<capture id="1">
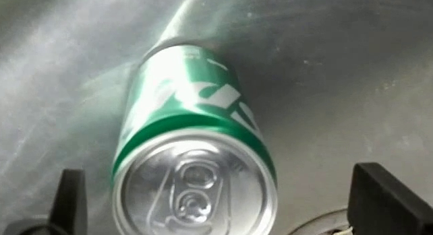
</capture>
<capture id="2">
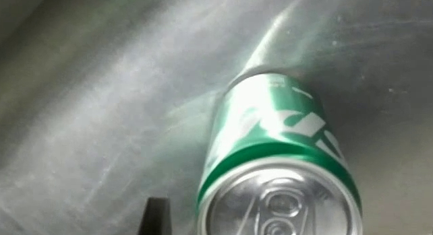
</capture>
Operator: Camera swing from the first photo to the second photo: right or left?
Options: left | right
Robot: left
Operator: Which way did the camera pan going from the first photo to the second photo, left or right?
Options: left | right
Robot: left
